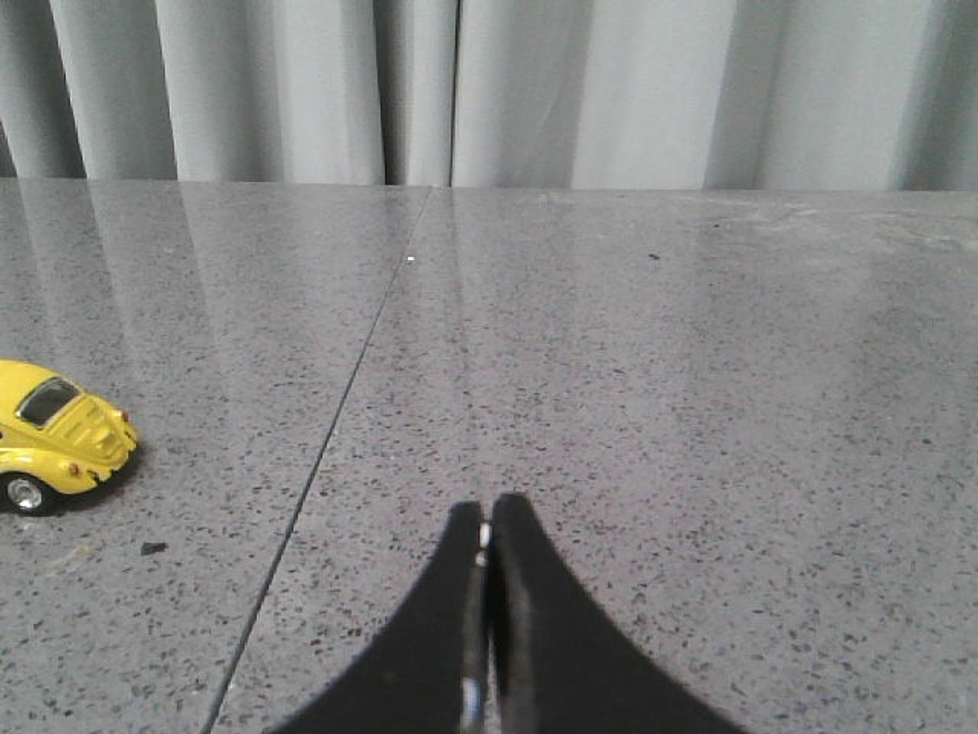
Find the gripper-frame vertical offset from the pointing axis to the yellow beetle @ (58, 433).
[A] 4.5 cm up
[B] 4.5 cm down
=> B
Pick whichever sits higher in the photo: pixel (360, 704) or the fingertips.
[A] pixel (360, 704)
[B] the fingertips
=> B
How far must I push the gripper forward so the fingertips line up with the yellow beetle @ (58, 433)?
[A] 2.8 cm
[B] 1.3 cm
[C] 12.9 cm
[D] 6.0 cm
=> C
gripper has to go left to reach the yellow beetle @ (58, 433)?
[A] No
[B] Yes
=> B
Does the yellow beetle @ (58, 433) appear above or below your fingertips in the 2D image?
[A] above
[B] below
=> A
